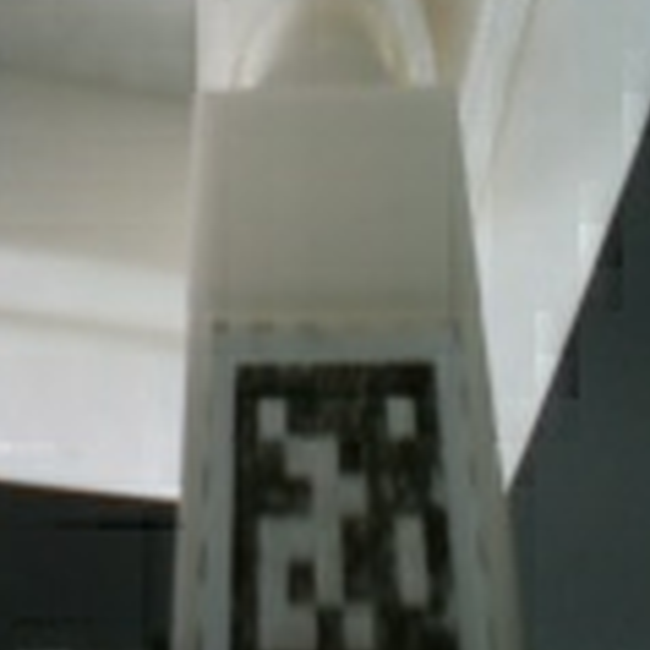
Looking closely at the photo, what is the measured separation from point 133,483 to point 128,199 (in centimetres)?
2.8

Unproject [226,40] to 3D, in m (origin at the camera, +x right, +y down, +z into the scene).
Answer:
(-0.013, -0.021, 0.111)

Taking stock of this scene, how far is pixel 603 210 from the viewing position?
0.13 m

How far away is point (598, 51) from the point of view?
0.12 metres

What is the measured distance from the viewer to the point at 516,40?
116 millimetres

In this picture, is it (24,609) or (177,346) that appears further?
(24,609)

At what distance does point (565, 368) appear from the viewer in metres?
0.19

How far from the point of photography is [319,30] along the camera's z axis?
0.312ft

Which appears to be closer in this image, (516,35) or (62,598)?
(516,35)

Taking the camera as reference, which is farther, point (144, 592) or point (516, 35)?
point (144, 592)

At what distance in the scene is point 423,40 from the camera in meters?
0.12

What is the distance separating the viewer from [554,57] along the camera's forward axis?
0.12m

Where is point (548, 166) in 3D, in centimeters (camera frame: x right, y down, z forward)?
(3.2, -1.3, 12.5)

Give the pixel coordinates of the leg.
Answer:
[346,314]

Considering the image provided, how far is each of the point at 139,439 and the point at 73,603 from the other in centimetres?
7.6

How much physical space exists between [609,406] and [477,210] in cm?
8.1

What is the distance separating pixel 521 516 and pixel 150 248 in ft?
0.37

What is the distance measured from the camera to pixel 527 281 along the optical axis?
13.4cm
